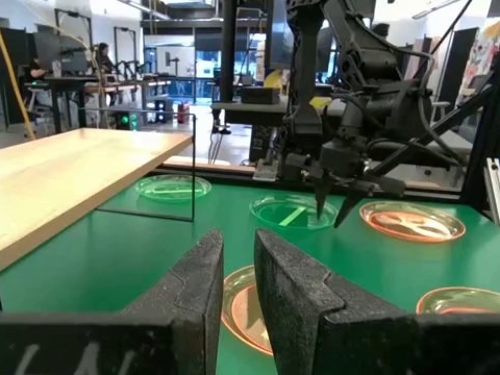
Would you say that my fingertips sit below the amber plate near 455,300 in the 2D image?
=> No.
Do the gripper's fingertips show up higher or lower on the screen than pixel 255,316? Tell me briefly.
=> The gripper's fingertips are higher in the picture.
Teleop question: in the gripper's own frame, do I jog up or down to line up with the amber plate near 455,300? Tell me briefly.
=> Shift down.
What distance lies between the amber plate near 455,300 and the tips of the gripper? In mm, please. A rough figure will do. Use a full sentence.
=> The distance from the fingertips to the amber plate near 455,300 is 402 millimeters.
